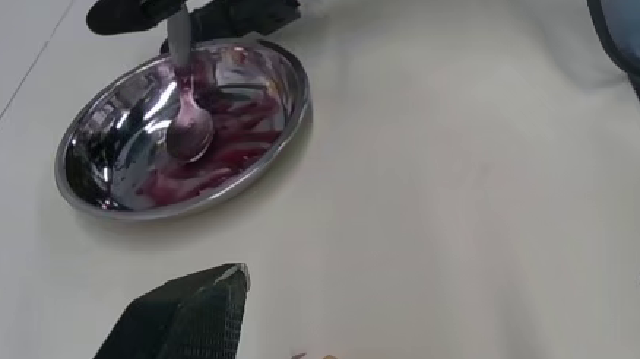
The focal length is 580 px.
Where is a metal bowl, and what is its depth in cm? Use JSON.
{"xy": [116, 170], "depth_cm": 31.2}
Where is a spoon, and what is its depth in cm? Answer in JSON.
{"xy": [190, 133], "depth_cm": 31.8}
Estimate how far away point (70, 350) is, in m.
0.25
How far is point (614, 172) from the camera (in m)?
0.26
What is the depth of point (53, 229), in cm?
30.5
